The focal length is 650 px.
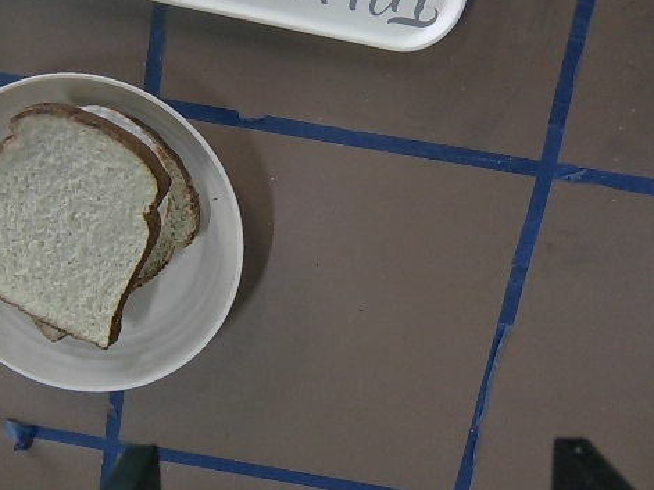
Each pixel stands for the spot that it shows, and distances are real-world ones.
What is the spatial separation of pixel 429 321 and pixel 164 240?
0.18 meters

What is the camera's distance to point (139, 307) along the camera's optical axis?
1.393 feet

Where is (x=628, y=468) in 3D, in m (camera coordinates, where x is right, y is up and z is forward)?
(0.202, -0.150, 0.446)

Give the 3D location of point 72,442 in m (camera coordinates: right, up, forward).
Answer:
(-0.179, -0.139, 0.453)

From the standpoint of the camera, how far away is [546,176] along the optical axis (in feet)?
1.30

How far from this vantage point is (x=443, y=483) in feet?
1.48

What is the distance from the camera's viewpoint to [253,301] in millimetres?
424

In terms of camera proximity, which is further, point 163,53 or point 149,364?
point 149,364

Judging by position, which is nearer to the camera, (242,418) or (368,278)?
(368,278)

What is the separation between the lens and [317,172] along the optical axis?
401 millimetres

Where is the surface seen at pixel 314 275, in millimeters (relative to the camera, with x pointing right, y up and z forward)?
(-8, -20, 418)

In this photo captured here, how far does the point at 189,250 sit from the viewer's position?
413mm

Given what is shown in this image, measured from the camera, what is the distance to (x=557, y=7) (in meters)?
0.37

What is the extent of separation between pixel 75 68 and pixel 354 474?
12.76 inches

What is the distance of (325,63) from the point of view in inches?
15.10

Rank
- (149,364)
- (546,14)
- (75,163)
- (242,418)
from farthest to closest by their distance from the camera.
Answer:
(242,418)
(149,364)
(546,14)
(75,163)

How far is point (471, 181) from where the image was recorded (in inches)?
15.72

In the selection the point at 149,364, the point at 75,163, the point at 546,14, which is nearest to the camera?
the point at 75,163

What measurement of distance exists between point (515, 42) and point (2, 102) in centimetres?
30.3

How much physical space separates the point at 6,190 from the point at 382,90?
0.23 meters

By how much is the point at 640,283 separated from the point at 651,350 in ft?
0.15

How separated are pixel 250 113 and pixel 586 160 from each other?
0.21m
